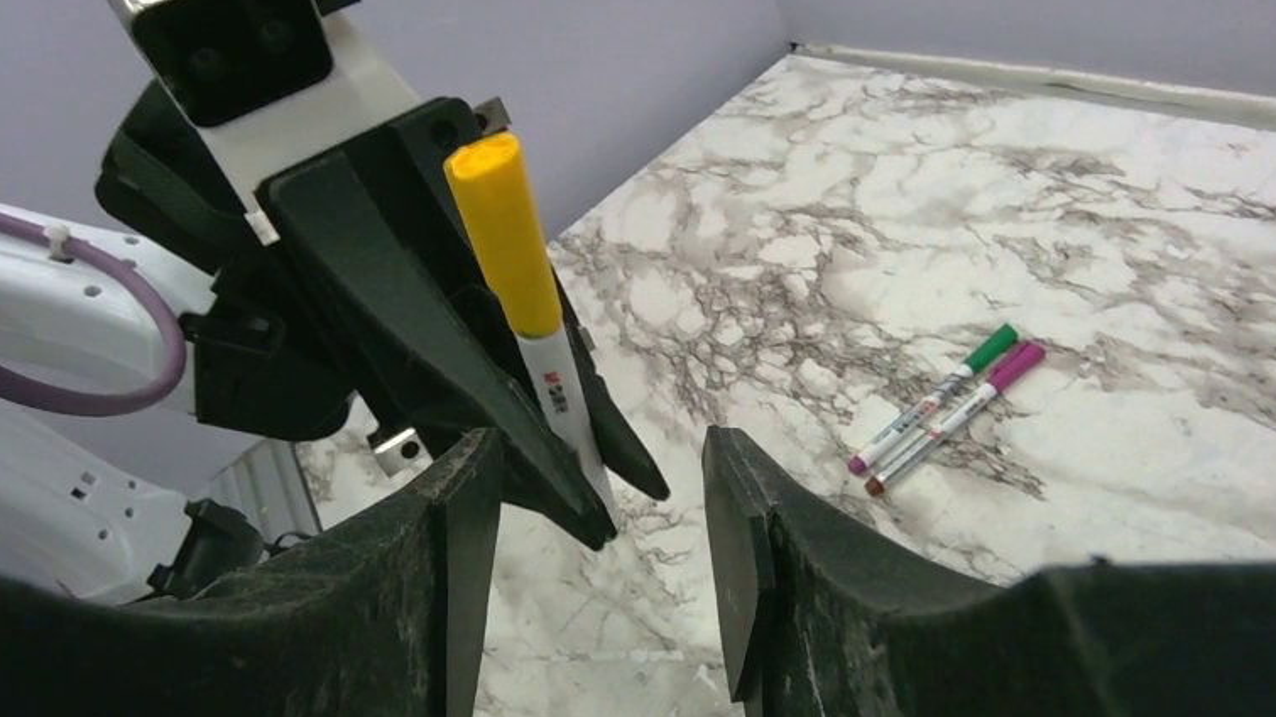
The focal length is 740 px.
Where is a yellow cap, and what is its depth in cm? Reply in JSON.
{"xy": [487, 176], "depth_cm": 11.5}
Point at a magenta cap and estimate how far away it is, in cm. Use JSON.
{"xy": [1025, 354], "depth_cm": 45.0}
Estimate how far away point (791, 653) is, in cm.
7.4
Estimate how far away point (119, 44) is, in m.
0.569
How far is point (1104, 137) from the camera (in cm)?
55.9
